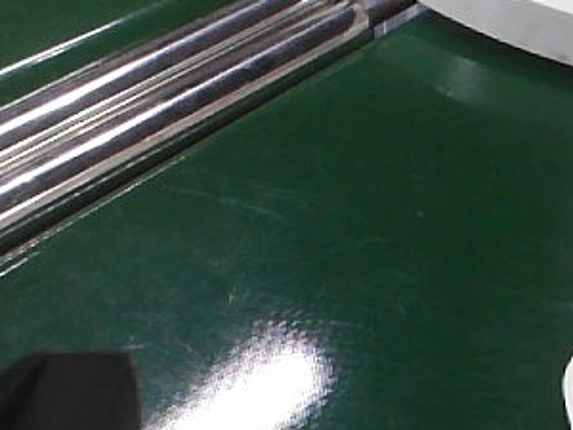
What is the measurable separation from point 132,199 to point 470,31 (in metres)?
0.216

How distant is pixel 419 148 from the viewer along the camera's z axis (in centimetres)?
46.4

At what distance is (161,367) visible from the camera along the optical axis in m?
0.386

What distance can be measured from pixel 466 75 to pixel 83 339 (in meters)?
0.242

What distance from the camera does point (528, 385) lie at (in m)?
0.373

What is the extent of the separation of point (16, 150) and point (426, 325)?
0.733 feet

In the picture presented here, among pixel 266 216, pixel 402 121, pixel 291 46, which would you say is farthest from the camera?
pixel 291 46

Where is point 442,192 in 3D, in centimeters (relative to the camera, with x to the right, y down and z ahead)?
(7.4, -1.1, 44.3)

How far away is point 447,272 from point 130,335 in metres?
0.137

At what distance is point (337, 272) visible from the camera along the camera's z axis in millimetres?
414

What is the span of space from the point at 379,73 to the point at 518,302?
162 millimetres

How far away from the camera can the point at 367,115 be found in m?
0.482

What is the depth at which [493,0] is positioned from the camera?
0.487 m

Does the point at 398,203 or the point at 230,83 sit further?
the point at 230,83

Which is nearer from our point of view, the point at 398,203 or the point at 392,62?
the point at 398,203

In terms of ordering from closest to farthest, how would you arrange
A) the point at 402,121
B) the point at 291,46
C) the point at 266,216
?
the point at 266,216
the point at 402,121
the point at 291,46

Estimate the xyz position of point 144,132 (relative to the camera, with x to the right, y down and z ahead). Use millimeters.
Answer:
(-72, -42, 483)

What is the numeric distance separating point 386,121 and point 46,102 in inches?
6.97

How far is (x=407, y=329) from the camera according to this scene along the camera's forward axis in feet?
1.290

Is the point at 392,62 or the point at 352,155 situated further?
the point at 392,62

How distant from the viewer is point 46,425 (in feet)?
0.321

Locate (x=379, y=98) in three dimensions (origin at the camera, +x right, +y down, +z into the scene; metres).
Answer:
(0.048, -0.061, 0.490)

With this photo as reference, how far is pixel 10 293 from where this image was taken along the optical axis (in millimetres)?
415
